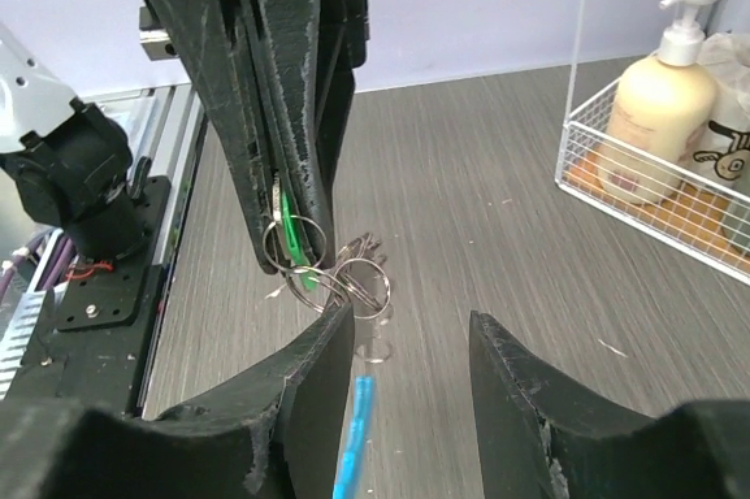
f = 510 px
the lotion bottle located at (666,98) sideways correction: right 0.20 meters
left or right from the jaws to the blue strip: left
the lotion bottle located at (666,98) axial distance ahead of gripper: 0.28 meters
